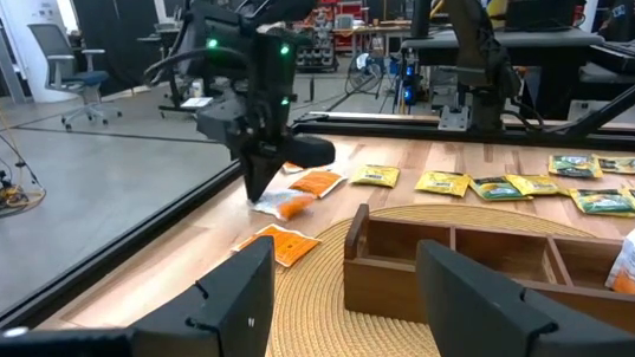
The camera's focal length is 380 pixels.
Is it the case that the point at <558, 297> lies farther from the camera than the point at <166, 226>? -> no
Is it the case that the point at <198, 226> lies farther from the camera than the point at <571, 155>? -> no
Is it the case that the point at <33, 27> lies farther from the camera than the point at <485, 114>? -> yes
